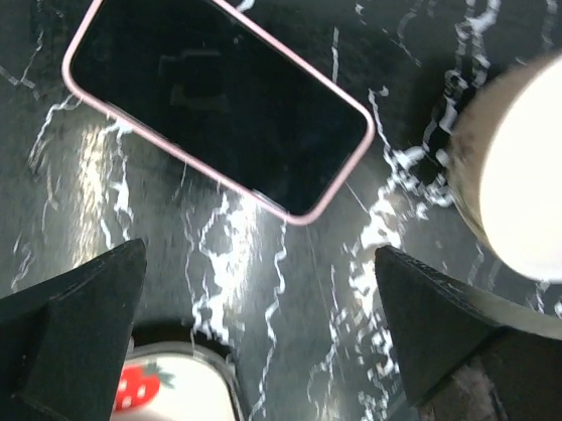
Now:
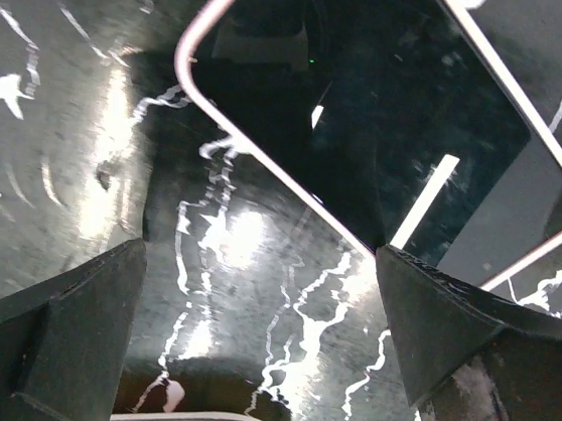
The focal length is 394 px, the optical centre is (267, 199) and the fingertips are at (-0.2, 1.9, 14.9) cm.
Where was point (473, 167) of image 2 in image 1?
[282, 106]
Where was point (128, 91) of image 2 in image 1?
[38, 104]
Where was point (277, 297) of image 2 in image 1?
[184, 242]
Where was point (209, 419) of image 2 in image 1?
[153, 353]
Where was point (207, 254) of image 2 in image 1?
[122, 215]
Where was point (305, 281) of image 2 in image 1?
[200, 224]
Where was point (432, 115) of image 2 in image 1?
[238, 74]
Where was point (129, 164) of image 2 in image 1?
[49, 156]
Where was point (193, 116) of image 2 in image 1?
[87, 113]
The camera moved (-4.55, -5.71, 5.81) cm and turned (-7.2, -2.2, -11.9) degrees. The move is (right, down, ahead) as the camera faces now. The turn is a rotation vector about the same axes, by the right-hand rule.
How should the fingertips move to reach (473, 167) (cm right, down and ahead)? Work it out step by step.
In image 1: (282, 106)
Lens distortion: small
Without the rotation = (282, 106) rotated by (7.2, 2.2, 11.9) degrees = (323, 59)
Shift in x = 323 - 473 = -150 px
Pixels from centre = 323 - 267 = 56 px
Depth = (focal length * move right - pixels from centre * move ahead) / shift = (394 * (-4.55) - 56 * 5.81) / (-150) = (-1792.7 - 325.36) / (-150) = -2118.06 / (-150) = 14.1 cm
Right of the camera = (x - centre x) * depth / focal length = (473 - 267) * 14.1 / 394 = 7.4 cm
Down from the camera = (y - centre y) * depth / focal length = (167 - 199) * 14.1 / 394 = -1.1 cm
From the fingertips = (right, down, depth) - fingertips = (7.4, -1.1, 14.1) - (-0.2, 1.9, 14.9) = (7.6, -3.0, -0.8) cm
Would the fingertips close on that exact spot? no
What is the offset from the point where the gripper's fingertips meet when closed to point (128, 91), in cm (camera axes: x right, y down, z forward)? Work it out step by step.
In image 1: (38, 104)
Lens distortion: small
Without the rotation = (38, 104) rotated by (7.2, 2.2, 11.9) degrees = (78, 7)
Shift in y = 7 - 91 = -84 px
Pixels from centre = 7 - 199 = -192 px
Depth = (focal length * move down - pixels from centre * move ahead) / shift = (394 * (-5.71) - (-192) * 5.81) / (-84) = (-2249.74 - (-1115.52)) / (-84) = -1134.22 / (-84) = 13.5 cm
Right of the camera = (x - centre x) * depth / focal length = (128 - 267) * 13.5 / 394 = -4.8 cm
Down from the camera = (y - centre y) * depth / focal length = (91 - 199) * 13.5 / 394 = -3.7 cm
From the fingertips = (right, down, depth) - fingertips = (-4.8, -3.7, 13.5) - (-0.2, 1.9, 14.9) = (-4.6, -5.6, -1.4) cm
Would the fingertips close on that exact spot? no
